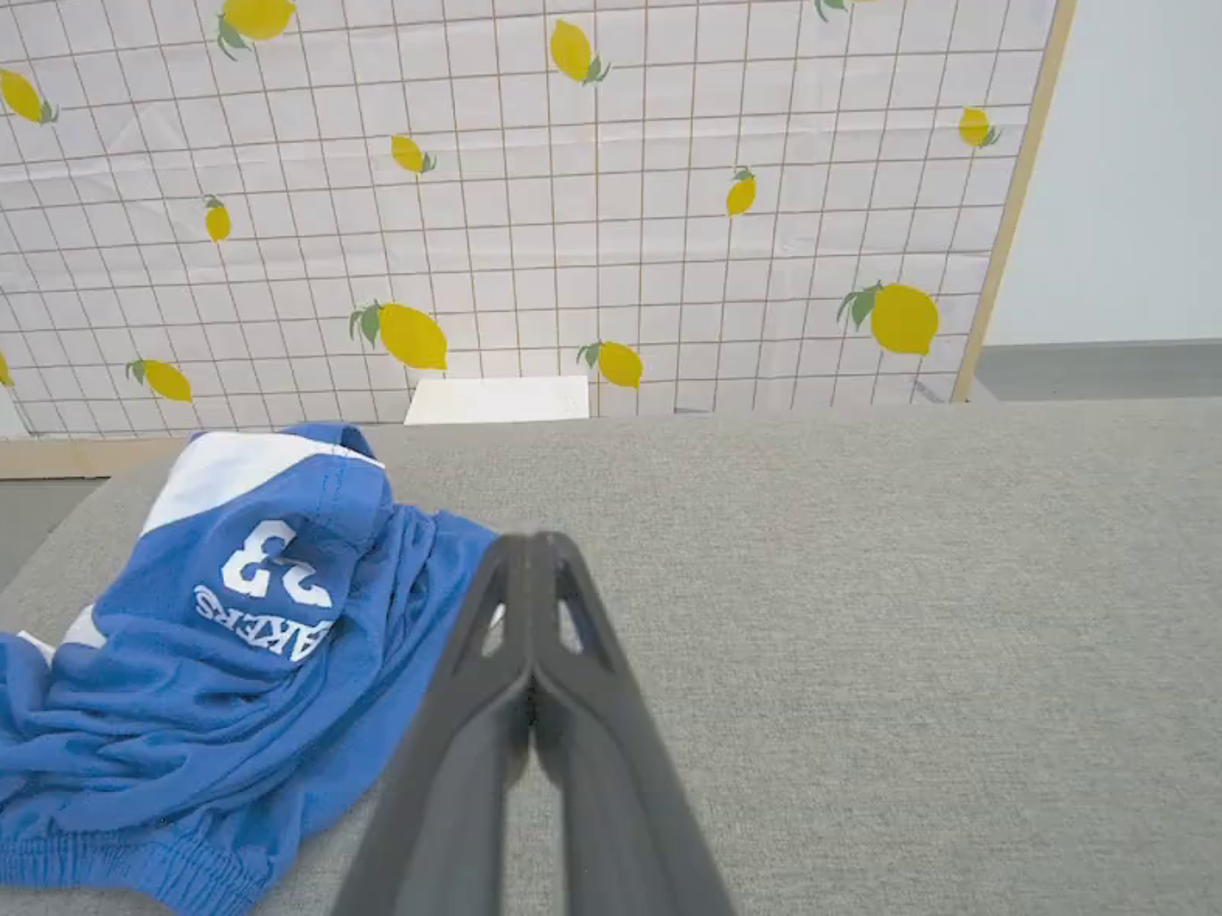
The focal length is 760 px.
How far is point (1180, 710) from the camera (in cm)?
24.1
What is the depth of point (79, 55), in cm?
76.4
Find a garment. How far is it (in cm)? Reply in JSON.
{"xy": [134, 758], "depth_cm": 21.5}
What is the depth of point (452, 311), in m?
0.91
